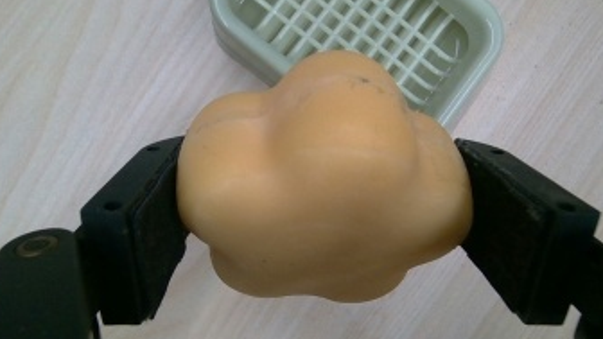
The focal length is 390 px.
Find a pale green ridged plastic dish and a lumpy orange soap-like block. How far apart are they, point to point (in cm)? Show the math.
Pale green ridged plastic dish: at (379, 2), depth: about 18.4 cm
Lumpy orange soap-like block: at (323, 187), depth: about 7.0 cm
Gap in the image plane: about 8.8 cm
Depth gap = 18.4 - 7.0 = 11.4 cm
Straight-line distance = sqrt(gap in the image plane^2 + depth gap^2) = sqrt(8.8^2 + 11.4^2) = 14.4 cm
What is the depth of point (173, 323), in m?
0.20
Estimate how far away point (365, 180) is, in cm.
6.9
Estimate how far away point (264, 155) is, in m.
0.08
